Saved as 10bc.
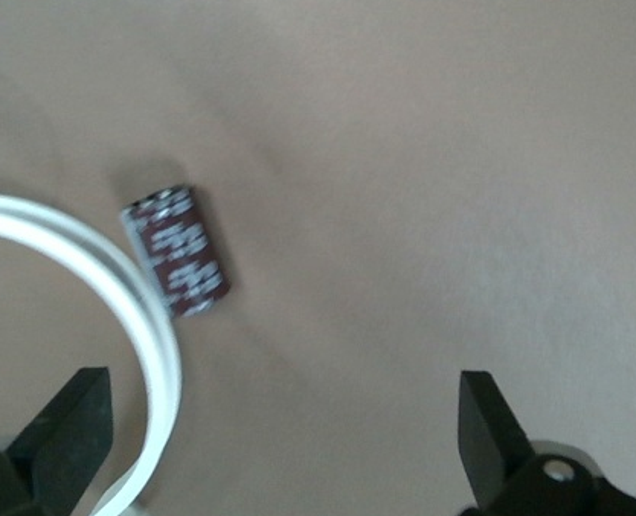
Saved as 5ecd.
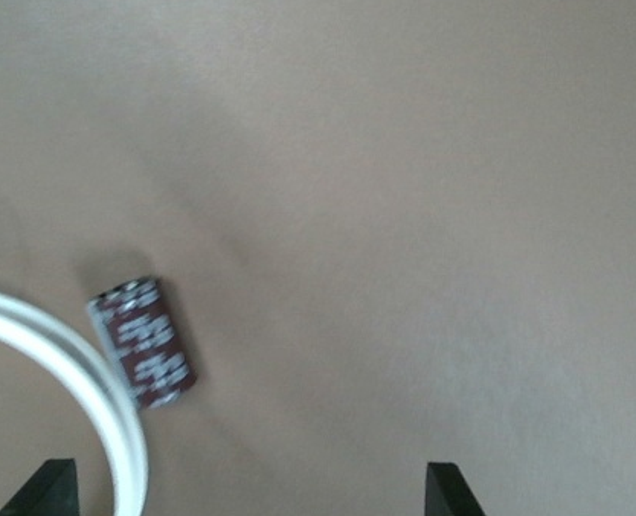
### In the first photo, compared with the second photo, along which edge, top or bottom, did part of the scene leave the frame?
top

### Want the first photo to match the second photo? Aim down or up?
up

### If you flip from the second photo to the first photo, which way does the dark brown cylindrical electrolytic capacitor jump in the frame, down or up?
up

